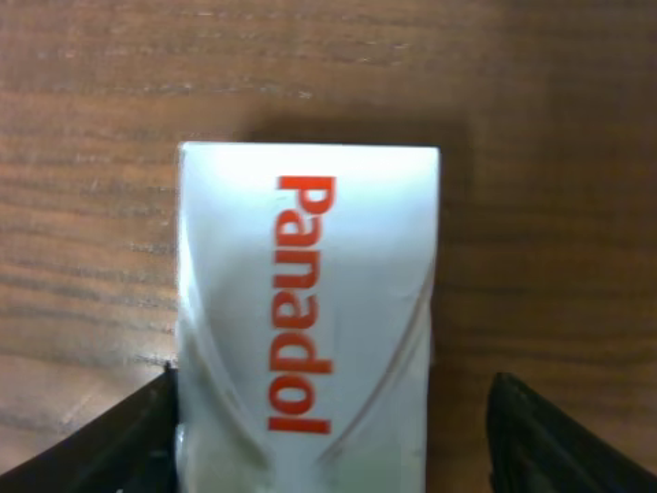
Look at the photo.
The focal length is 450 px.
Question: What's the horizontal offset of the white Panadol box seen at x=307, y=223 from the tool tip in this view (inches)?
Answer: Left by 0.2 inches

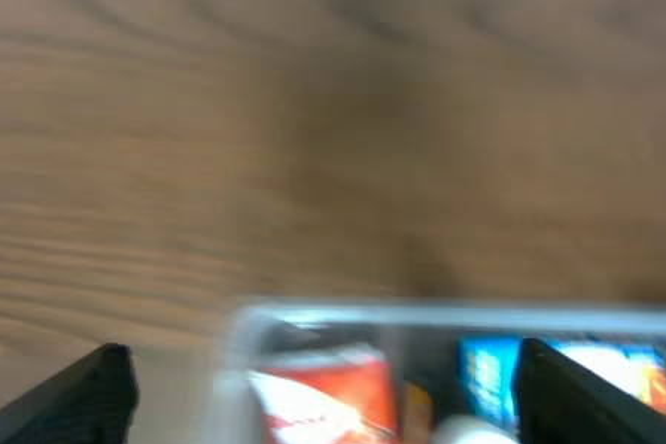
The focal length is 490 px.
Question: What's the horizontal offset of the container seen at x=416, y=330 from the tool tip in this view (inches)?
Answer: Right by 2.6 inches

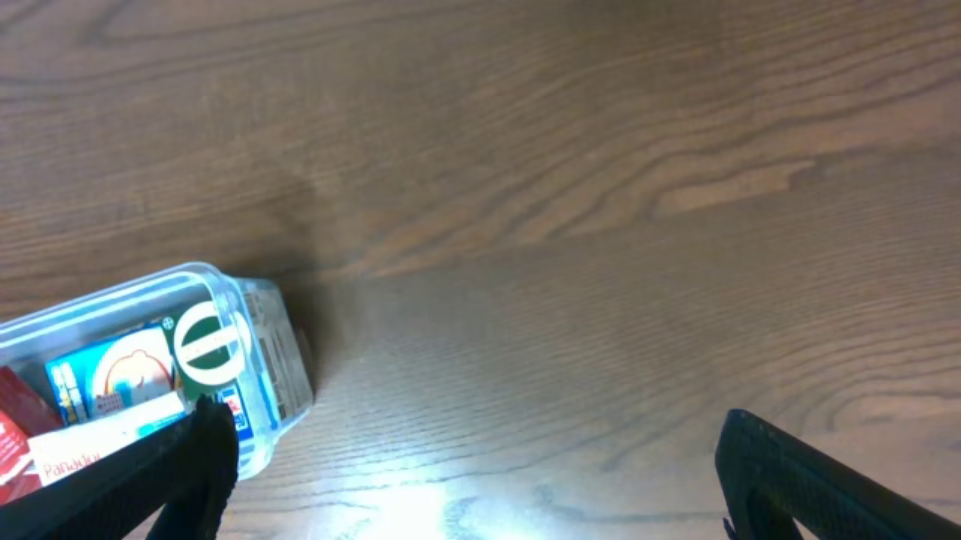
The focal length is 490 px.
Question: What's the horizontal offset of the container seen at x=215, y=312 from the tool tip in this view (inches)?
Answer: Left by 6.6 inches

